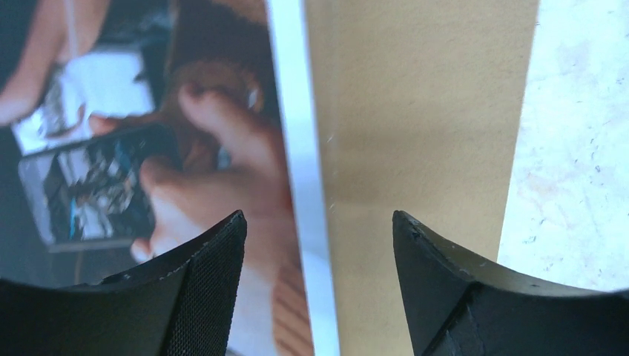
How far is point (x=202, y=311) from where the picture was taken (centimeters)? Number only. 9.3
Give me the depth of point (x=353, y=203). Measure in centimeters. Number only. 18.1
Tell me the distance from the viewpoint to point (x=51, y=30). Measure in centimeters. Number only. 18.9
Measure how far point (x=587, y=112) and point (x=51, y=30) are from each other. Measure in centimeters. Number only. 29.5
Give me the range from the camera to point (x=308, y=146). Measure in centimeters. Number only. 16.5
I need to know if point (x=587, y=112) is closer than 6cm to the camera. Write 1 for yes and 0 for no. 0
